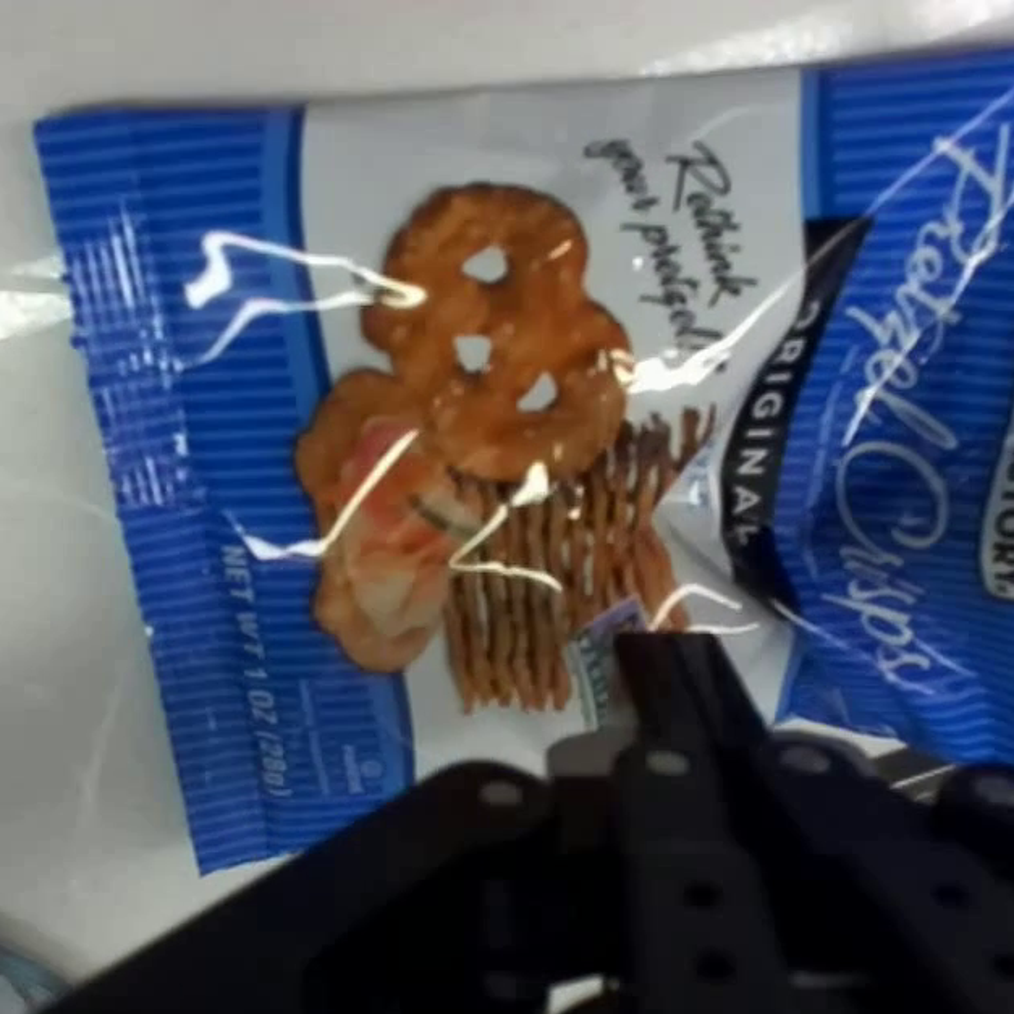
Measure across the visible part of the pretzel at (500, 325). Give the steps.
Physical span ~ 4.7 cm
Edges: (425, 202), (586, 466)
Span in pixels = sqrt((586 - 425)**2 + (466 - 202)**2) = 309 px
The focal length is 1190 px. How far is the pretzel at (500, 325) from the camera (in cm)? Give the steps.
Depth = focal length * physical span / span in pixels = 1190 * 4.7 / 309 = 18.1 cm
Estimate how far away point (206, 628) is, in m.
0.201
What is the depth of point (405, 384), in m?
0.183
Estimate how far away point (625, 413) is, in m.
0.186
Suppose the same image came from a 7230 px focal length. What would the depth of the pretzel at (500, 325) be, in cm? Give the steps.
Depth = focal length * physical span / span in pixels = 7230 * 4.7 / 309 = 110.0 cm
